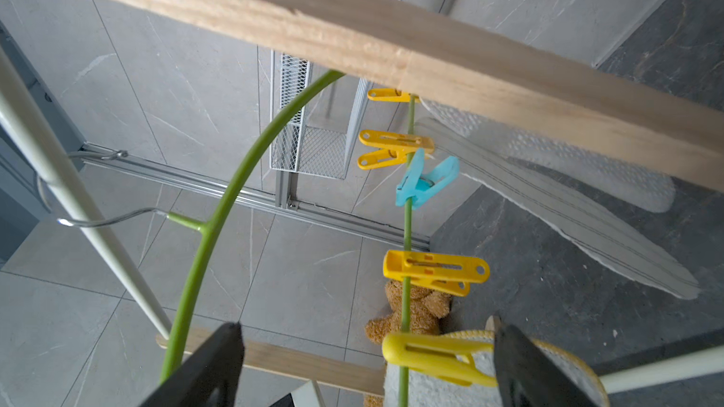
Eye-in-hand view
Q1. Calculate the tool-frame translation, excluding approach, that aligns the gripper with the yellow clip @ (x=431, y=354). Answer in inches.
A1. right 1.0 in, down 1.7 in

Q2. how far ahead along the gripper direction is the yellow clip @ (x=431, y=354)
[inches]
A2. 1.0 in

